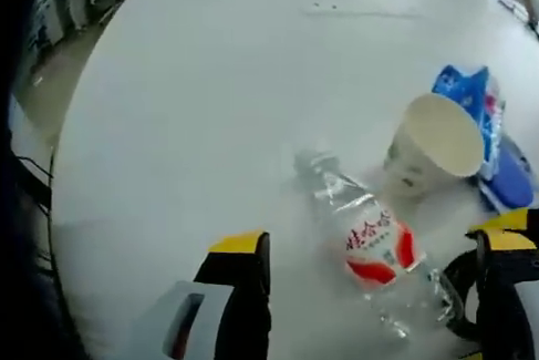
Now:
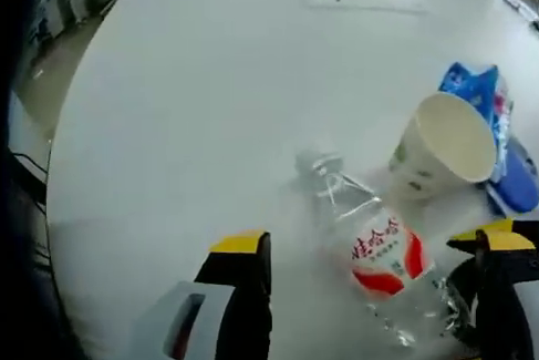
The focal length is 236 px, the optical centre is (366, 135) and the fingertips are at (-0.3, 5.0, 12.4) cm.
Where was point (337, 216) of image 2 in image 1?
[333, 210]
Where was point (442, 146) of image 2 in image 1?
[431, 144]
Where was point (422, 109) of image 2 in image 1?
[410, 109]
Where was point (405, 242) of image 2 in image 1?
[396, 233]
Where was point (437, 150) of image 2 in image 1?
[426, 148]
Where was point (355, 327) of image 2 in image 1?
[354, 320]
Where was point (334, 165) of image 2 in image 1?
[330, 164]
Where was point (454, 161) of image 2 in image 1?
[443, 158]
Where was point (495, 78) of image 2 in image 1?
[485, 78]
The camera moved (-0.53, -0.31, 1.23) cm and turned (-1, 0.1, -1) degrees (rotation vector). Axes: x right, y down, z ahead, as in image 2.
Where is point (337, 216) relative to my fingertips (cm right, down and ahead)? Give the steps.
Same point in image 1: (333, 210)
Lens distortion: small
With the camera's turn undone = (333, 210) rotated by (1, -0.1, 1) degrees = (331, 205)
Shift in y = 205 − 216 = -11 px
Pixels from centre = 205 − 135 = 70 px
Depth = (focal length × move down − pixels from centre × move ahead) ÷ shift = (236 × (-0.31) − 70 × 1.23) ÷ (-11) = (-73.16 − 86.1) ÷ (-11) = -159.26 ÷ (-11) = 14.5 cm
Right of the camera ≈ -1.8 cm
Down from the camera ≈ 5.3 cm
Offset = (right, down, depth) − fingertips = (-1.8, 5.3, 14.5) − (-0.3, 5.0, 12.4) = (-1.5, 0.3, 2.1) cm
Is that point where the fingertips would close? no
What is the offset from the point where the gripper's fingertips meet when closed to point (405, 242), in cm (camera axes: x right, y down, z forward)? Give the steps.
Same point in image 1: (396, 233)
Lens distortion: too large to triangulate
Estimated depth ≈ 13.3 cm
Right of the camera ≈ 2.4 cm
Down from the camera ≈ 6.6 cm
Offset = (right, down, depth) − fingertips = (2.4, 6.6, 13.3) − (-0.3, 5.0, 12.4) = (2.7, 1.6, 0.9) cm
Is that point where the fingertips would close? maybe
